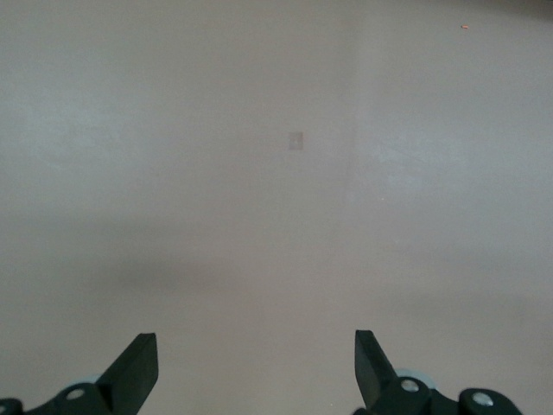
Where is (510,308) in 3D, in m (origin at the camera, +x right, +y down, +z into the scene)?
(0.420, 0.176, 0.602)

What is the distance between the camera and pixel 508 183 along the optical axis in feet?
1.90

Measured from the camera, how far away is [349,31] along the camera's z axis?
0.54 m

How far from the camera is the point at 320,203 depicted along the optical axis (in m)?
0.57

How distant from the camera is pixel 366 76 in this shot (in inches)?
21.73

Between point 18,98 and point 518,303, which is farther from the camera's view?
point 518,303

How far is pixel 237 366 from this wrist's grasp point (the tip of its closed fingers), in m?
0.48

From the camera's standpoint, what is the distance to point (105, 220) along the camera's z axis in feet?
1.83

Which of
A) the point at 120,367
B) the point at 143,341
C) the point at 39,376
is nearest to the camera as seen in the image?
the point at 120,367

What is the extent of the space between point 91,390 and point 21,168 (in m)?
0.58

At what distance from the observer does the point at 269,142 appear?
1.823ft

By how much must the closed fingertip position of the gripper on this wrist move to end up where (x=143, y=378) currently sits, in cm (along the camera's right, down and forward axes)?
(-4.5, 0.6, -2.8)

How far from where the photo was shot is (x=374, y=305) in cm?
59.1

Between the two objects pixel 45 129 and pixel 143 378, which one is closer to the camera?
pixel 143 378

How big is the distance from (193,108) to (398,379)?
522 millimetres

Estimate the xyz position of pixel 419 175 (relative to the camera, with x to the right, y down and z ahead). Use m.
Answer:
(0.240, -0.060, 0.572)

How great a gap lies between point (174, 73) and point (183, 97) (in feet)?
0.13

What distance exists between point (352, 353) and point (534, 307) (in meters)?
0.34

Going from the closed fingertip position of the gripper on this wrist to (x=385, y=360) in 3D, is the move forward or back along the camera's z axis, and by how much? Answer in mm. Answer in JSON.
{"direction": "back", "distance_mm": 43}

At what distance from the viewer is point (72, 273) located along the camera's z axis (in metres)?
0.56

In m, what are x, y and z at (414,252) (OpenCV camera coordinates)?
(0.237, 0.071, 0.585)

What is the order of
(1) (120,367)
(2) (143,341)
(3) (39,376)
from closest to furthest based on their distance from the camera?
(1) (120,367)
(2) (143,341)
(3) (39,376)

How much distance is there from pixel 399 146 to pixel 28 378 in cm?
75.3

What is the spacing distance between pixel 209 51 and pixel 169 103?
0.10 meters

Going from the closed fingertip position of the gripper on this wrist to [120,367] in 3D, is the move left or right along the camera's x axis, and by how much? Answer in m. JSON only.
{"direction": "left", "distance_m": 0.047}

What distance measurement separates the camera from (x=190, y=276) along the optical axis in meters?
0.57
